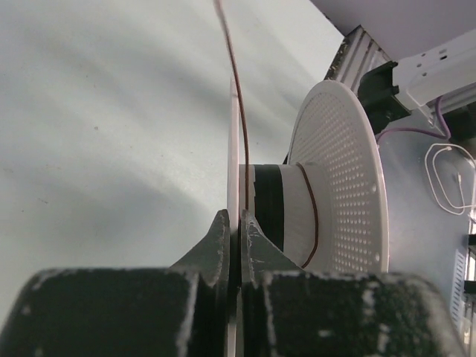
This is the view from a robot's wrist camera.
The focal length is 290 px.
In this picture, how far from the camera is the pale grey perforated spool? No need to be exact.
about 19 centimetres
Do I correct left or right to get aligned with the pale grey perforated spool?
right
